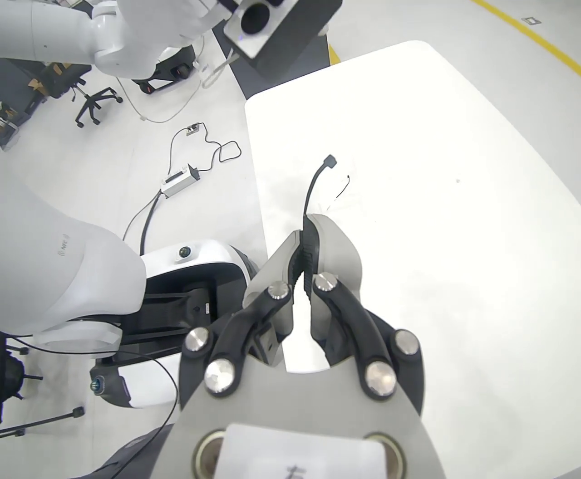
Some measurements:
Seen from the camera, pixel (463,195) lies at a depth of 41.8cm.
From where the picture was taken, pixel (404,68) is about 59.6cm away.
The distance from the camera to pixel (409,376) is 6.2cm.
The estimated depth of pixel (259,247) from the camera is 126.6cm.
From the viewpoint of this photo, pixel (526,430) is 26.2cm away.
A straight line from pixel (448,95) to pixel (526,430) would be 65.6cm long.
A string stretched from pixel (409,376) to pixel (404,68) would measure 76.8cm.
